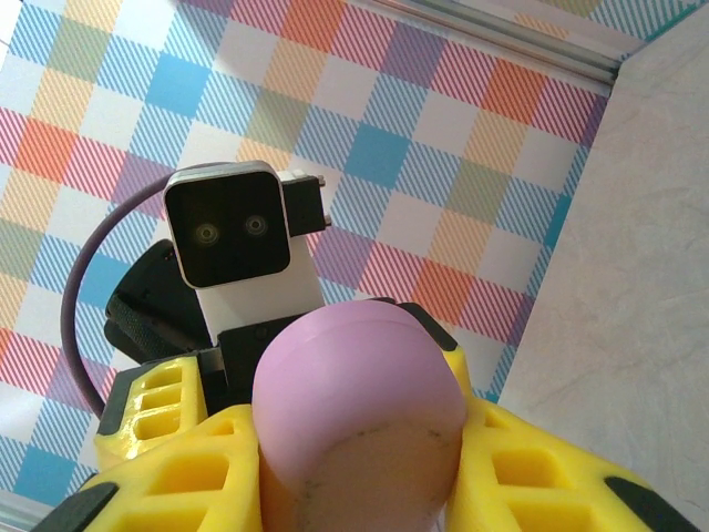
What is the direct line distance between the surface at (x=47, y=176) and the surface at (x=211, y=155) in centimeters?

Looks like 27.8 cm.

The surface at (x=558, y=359) vs the surface at (x=592, y=30), which is nearer the lens?

That's the surface at (x=558, y=359).

Estimate how far from the lens the surface at (x=617, y=125) is. [centimeters]

I'd say 57.3 cm.

